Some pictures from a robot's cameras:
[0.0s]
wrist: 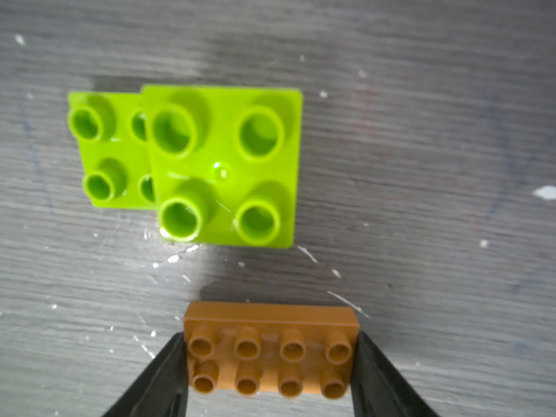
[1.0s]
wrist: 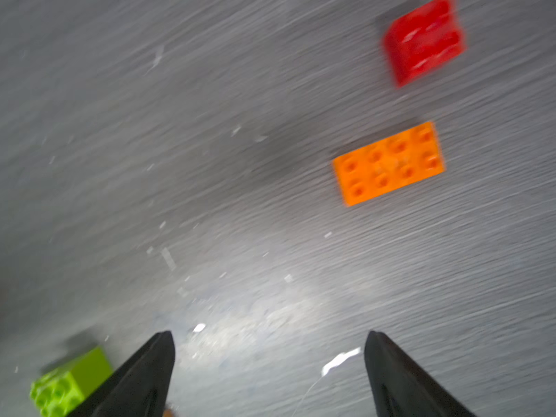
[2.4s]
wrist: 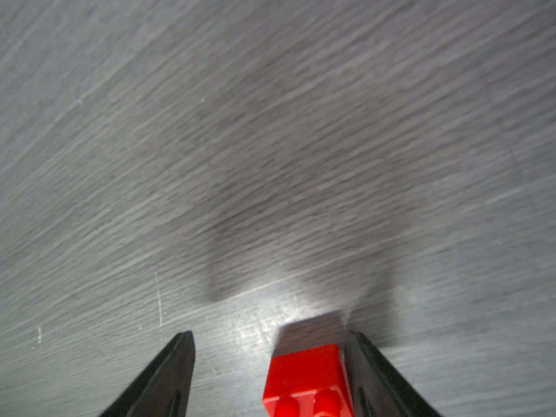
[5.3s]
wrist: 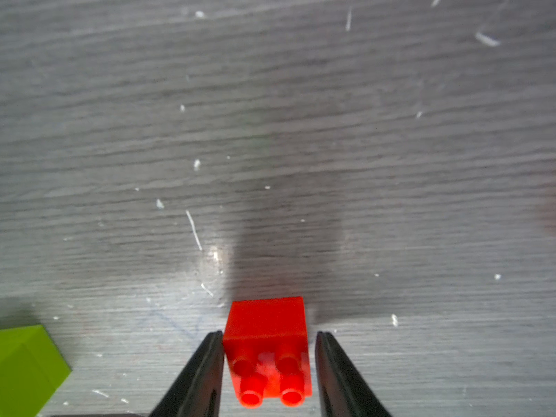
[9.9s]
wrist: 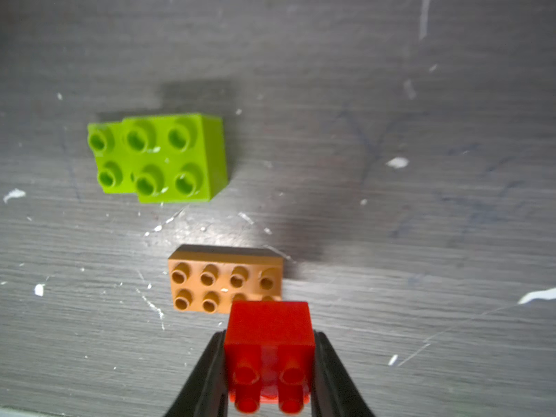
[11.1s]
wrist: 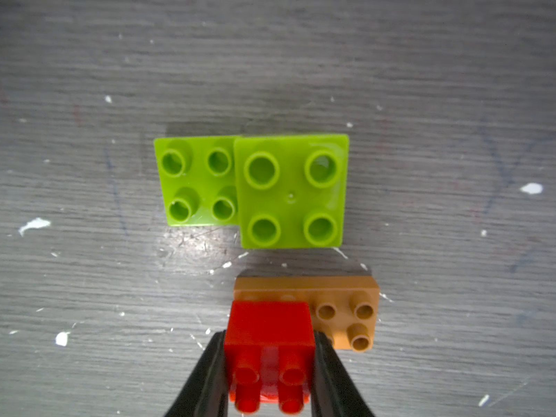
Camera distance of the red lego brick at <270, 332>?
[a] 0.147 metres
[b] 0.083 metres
b
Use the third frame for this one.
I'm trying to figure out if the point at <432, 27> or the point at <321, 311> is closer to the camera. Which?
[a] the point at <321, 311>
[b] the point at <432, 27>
b
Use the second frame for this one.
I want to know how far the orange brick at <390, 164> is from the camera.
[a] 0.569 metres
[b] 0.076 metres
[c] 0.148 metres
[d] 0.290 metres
c
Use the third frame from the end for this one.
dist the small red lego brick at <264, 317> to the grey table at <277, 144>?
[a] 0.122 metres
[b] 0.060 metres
b
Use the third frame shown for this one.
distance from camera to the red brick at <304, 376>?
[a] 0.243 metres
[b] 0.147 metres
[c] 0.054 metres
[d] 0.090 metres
d
